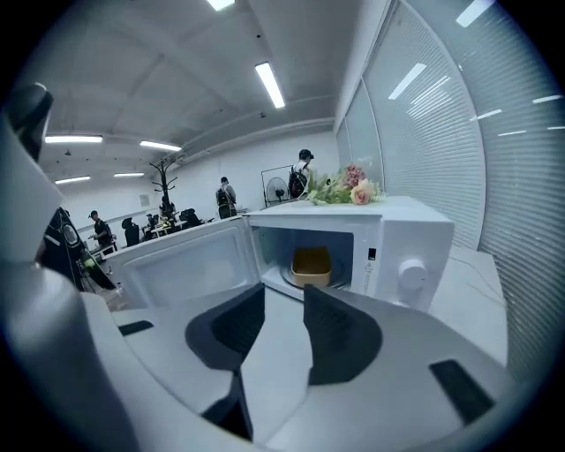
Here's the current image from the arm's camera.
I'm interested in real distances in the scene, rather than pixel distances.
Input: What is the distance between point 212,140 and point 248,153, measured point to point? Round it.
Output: Roughly 135 cm.
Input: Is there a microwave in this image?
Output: yes
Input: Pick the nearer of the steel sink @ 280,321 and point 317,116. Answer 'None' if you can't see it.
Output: None
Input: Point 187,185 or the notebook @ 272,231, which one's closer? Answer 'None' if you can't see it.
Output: None
